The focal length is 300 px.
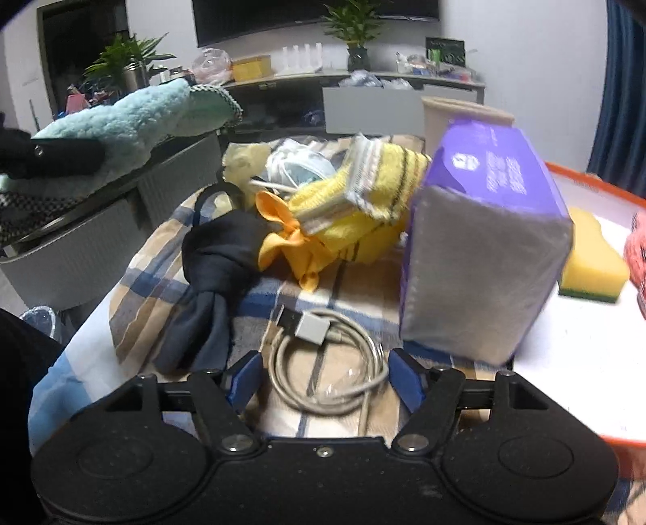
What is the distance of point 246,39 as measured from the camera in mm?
1291

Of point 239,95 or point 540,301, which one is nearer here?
point 540,301

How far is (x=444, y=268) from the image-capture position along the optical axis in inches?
4.87

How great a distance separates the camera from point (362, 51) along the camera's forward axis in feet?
3.443

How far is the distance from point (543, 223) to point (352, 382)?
0.107 m

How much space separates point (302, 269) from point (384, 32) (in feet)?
5.167

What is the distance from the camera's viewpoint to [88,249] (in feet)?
1.278

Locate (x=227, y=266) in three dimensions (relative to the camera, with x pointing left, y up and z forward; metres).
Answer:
(0.060, 0.010, 0.180)

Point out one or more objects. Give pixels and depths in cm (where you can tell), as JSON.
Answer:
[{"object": "yellow striped towel", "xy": [363, 202], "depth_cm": 13.3}, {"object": "purple tissue pack", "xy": [485, 242], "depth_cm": 10.5}, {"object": "dark navy cloth", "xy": [218, 263], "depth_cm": 17.9}, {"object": "blanket", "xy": [162, 250], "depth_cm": 25.1}, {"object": "yellow sponge", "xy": [594, 263]}, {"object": "coiled grey cable", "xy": [327, 364]}]

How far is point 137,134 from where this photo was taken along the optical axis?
12.0cm

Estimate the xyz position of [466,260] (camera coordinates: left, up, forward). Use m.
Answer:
(-0.059, 0.009, 0.115)

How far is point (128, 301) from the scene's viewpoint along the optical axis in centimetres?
20.9

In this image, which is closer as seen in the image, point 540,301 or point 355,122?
point 540,301

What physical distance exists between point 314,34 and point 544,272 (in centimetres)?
170.7

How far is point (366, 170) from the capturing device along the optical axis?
0.418 ft

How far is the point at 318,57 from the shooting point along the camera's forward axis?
4.073 feet

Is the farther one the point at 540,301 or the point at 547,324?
the point at 547,324

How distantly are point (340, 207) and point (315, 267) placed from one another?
4.8 cm
